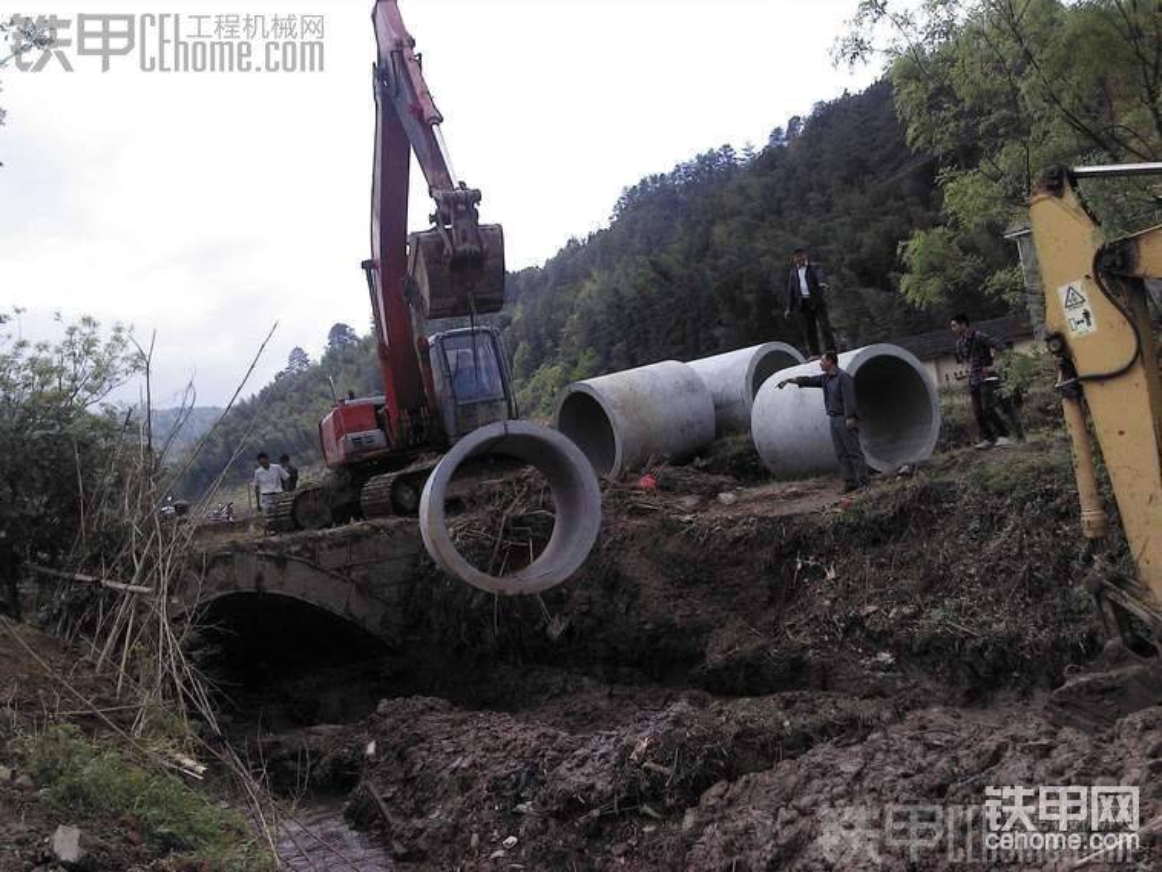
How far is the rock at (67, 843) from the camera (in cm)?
487.1
